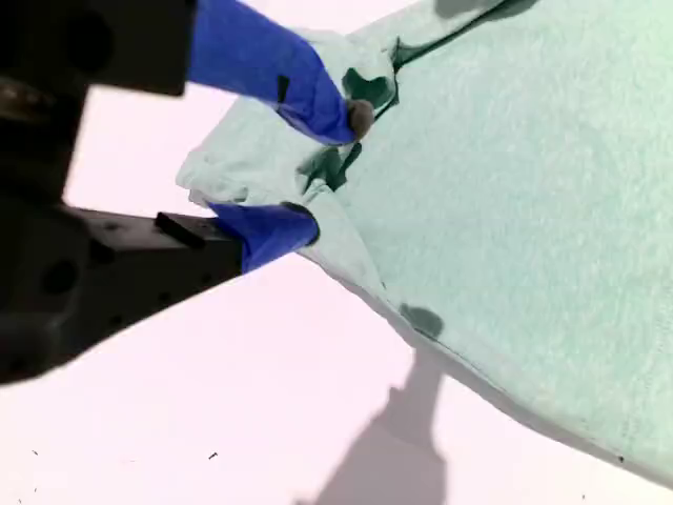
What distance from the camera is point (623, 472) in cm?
13.0

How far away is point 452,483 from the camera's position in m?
0.155

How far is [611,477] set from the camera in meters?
0.132

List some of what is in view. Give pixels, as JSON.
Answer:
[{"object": "t-shirt", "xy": [525, 209]}]

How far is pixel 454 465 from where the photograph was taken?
0.514 feet

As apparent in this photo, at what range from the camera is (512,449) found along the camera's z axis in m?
0.149
